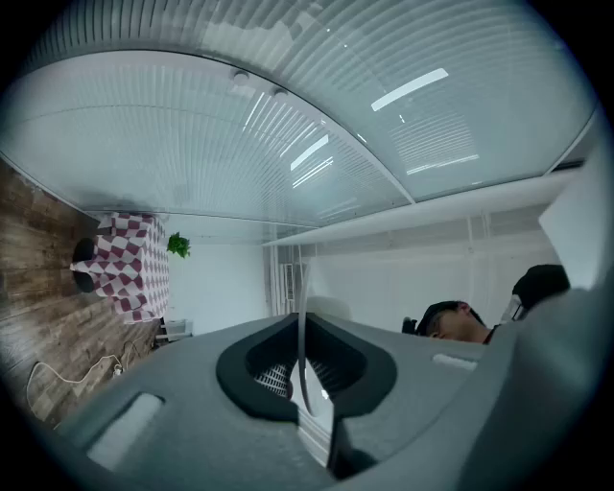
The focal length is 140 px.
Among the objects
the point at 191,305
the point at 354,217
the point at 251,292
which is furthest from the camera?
the point at 251,292

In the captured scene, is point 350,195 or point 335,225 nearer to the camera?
point 350,195

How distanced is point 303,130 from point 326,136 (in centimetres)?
8.2

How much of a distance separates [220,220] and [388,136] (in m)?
1.381

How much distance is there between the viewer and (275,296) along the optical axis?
3.443 metres

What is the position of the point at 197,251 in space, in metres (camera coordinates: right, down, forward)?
(-2.251, 0.135, 2.631)

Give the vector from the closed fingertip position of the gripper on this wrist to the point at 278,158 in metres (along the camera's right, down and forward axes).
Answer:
(-0.114, -0.403, 0.421)

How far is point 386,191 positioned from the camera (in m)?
0.836

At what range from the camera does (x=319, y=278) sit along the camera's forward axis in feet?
10.610

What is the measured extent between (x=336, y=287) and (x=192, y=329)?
3.114m

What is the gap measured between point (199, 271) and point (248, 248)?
1.231 metres

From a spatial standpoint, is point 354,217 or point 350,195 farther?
point 354,217

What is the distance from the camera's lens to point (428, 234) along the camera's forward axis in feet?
5.371

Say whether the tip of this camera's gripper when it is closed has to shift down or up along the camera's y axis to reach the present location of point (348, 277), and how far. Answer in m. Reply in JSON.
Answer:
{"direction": "down", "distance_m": 0.567}

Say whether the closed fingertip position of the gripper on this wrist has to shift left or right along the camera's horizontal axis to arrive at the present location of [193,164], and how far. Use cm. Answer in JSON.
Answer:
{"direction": "left", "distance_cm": 46.6}

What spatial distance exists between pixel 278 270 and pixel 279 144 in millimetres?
3219

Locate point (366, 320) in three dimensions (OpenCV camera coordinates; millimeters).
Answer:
(1102, 1368, 2341)

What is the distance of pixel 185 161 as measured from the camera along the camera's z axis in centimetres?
43.3

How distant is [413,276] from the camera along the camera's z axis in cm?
179.3

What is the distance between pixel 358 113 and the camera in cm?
31.8

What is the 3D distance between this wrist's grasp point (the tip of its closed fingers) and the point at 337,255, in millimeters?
2867

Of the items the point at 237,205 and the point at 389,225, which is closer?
the point at 237,205

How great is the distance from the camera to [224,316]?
2948mm

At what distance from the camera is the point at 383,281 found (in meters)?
2.159

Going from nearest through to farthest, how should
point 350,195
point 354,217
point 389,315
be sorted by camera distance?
point 350,195 → point 354,217 → point 389,315

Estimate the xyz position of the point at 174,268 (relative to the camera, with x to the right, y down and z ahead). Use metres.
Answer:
(-2.667, 0.466, 2.357)

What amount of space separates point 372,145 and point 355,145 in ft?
0.213
